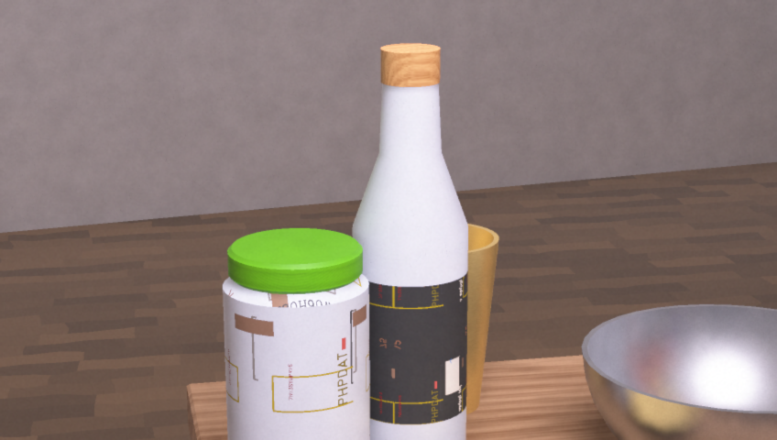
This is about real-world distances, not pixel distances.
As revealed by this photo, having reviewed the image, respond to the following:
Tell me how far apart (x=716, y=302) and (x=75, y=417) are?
4.385ft

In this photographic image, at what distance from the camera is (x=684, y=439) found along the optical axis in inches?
30.86

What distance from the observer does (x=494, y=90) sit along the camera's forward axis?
4.066m

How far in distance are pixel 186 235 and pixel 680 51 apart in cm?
143.1

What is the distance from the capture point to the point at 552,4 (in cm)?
405.8

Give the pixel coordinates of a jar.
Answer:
(297,336)

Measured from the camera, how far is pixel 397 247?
2.600ft

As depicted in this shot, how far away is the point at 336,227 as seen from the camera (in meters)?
3.773

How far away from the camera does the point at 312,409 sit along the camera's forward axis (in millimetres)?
768

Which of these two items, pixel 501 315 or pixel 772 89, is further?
pixel 772 89

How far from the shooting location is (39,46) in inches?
144.13

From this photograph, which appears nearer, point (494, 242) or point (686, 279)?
point (494, 242)

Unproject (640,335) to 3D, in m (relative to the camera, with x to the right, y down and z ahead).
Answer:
(0.145, 0.066, 0.911)

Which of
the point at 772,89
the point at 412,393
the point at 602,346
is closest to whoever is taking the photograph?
the point at 412,393

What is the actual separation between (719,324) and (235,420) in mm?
304

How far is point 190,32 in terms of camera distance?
376.8 centimetres

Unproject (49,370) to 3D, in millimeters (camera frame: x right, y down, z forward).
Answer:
(-614, 273, 2868)

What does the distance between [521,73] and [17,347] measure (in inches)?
64.30
